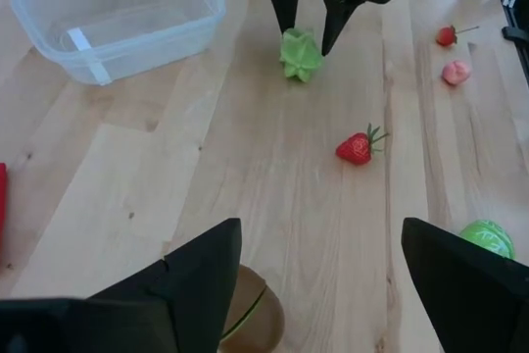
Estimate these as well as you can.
Measuring horizontal pixel position from the image's left edge, is the strawberry at (354, 151) nearer to that edge than the brown toy? Answer in JSON. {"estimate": "no"}
Rotate the picture so its left edge becomes the top. Is the strawberry at (354, 151) now below or above the brown toy? Answer in JSON. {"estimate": "below"}
Scanning the photo from top to bottom, do you reach the strawberry at (354, 151) before the brown toy? Answer in JSON. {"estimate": "yes"}
If the image is covered over from the bottom upward, is the strawberry at (354, 151) hidden before the brown toy? Answer in JSON. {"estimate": "no"}
